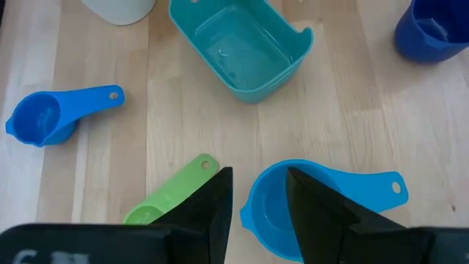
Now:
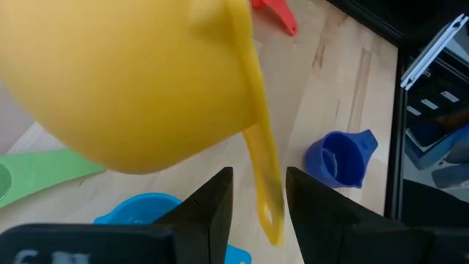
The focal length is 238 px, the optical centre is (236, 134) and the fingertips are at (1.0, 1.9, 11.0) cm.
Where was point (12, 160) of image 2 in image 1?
[153, 199]
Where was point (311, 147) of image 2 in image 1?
[398, 27]
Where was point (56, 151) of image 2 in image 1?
[176, 174]
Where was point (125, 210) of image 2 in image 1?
[258, 190]
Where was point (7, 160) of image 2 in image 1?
[150, 201]
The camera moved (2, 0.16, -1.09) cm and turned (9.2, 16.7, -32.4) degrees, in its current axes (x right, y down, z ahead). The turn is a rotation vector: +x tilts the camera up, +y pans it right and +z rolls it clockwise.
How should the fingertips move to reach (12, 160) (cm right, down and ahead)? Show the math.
Same point in image 1: (153, 199)
Lens distortion: small
Without the rotation = (153, 199) rotated by (-9.2, -16.7, 32.4) degrees = (19, 165)
Parallax in x = 19 − 12 = 7 px, too small to triangulate
Depth by eye ≈ 22.3 cm
Right of the camera ≈ -21.3 cm
Down from the camera ≈ 2.4 cm
From the fingertips = (right, down, depth) − fingertips = (-21.3, 2.4, 22.3) − (1.0, 1.9, 11.0) = (-22.3, 0.5, 11.3) cm
Between the fingers? no
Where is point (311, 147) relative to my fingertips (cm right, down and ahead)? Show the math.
Same point in image 1: (398, 27)
Lens distortion: small, but the shift is too small to rely on once the turn is undone
Depth by eye ≈ 34.0 cm
Right of the camera = (x − centre x) × depth / focal length = (311 − 236) × 34.0 / 238 = 10.7 cm
Down from the camera = (y − centre y) × depth / focal length = (147 − 134) × 34.0 / 238 = 1.9 cm
From the fingertips = (right, down, depth) − fingertips = (10.7, 1.9, 34.0) − (1.0, 1.9, 11.0) = (9.7, 0.0, 23.0) cm
Between the fingers? no
